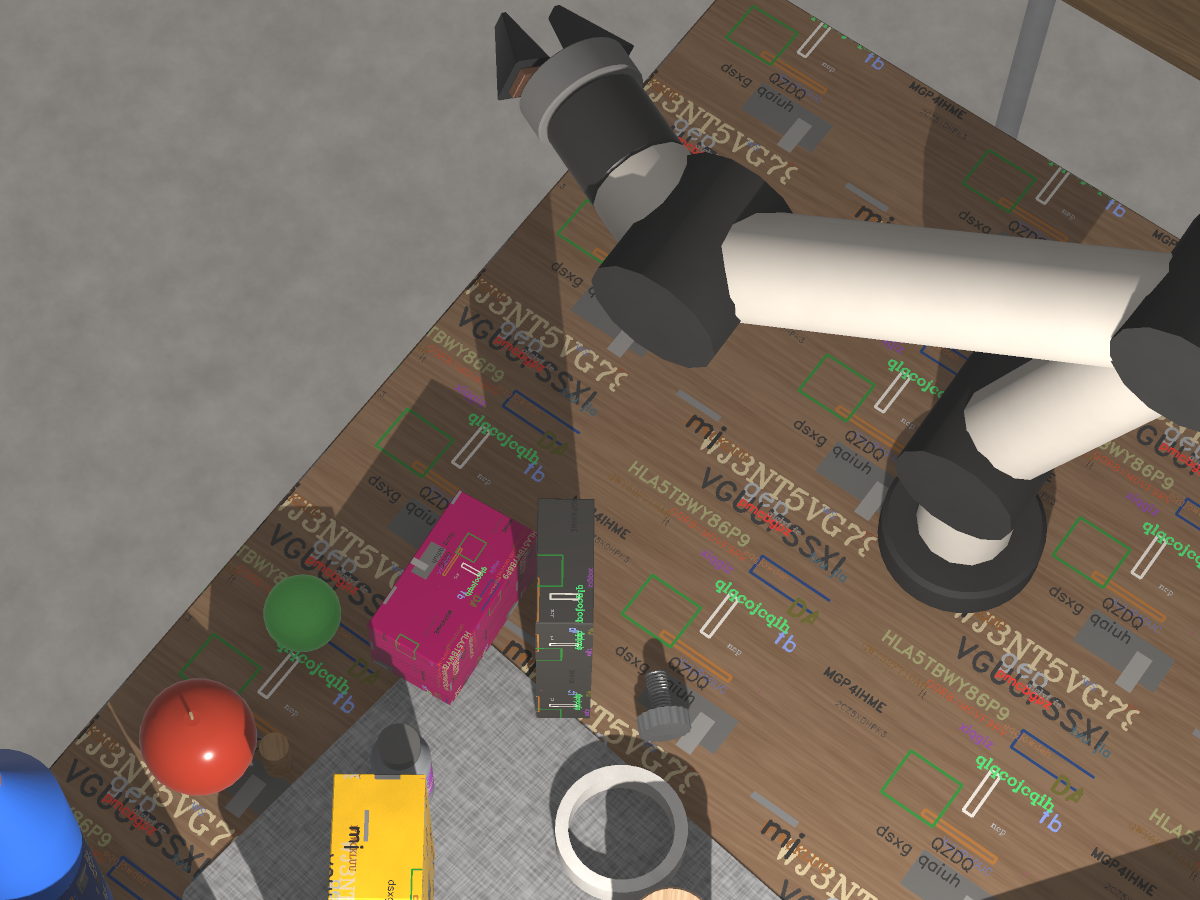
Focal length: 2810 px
depth at the cylinder at 276,755 = 6.6 ft
the box at 453,597 z distance from camera = 6.6 ft
viewer distance to the ball at 302,613 = 6.7 ft
Distance (point 120,779, the ball at 302,613) = 0.6 ft
